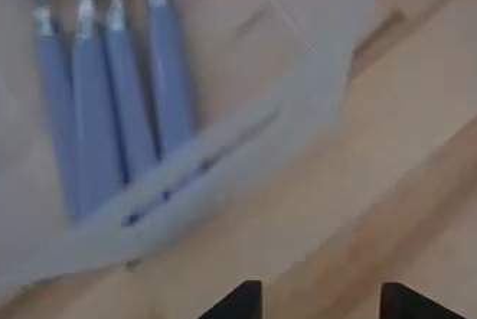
In the real world, how wide is the blue-grey handle located at x=101, y=172? Use mm. Reply in plain English. -> Roughly 15 millimeters.
Longest visible extent of the blue-grey handle located at x=101, y=172? Use mm. Reply in plain English. -> Estimated 73 millimeters.
How far away does the blue-grey handle located at x=101, y=172 sit from the point where this was shot? Use mm. Reply in plain English. -> About 182 millimeters.
